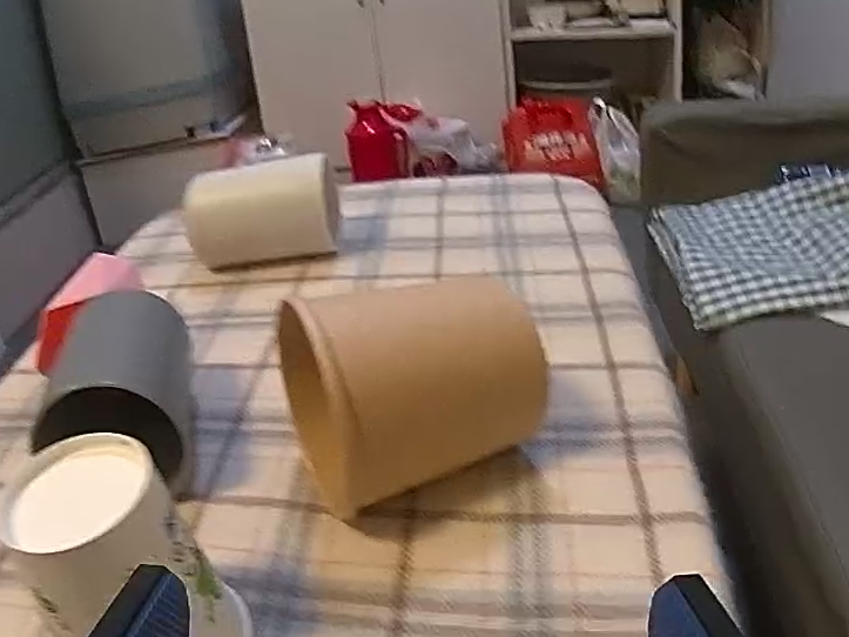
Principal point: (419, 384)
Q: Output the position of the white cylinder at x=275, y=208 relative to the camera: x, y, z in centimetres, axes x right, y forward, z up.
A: [-9.8, 46.7, 11.8]
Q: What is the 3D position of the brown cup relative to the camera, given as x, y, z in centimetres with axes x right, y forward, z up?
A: [-0.6, 25.3, 0.1]
